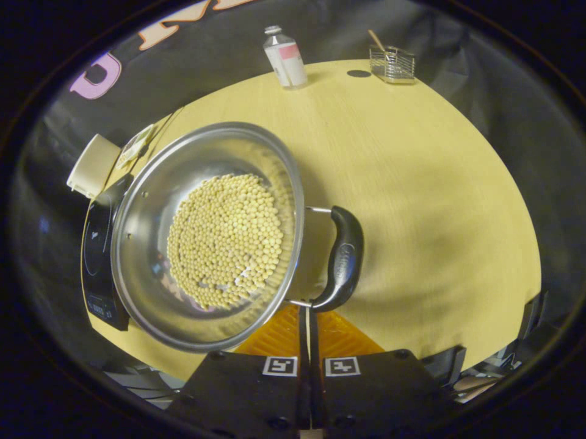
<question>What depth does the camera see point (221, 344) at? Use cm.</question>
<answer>Roughly 12.9 cm from the viewpoint.</answer>
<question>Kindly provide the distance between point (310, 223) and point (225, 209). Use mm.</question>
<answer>Looks like 110 mm.</answer>
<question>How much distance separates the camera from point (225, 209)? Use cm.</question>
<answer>Approximately 24.0 cm.</answer>
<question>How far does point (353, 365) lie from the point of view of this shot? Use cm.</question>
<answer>Around 5.6 cm.</answer>
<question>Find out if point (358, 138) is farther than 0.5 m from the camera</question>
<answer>no</answer>
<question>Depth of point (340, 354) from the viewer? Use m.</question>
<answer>It's roughly 0.072 m from the lens.</answer>
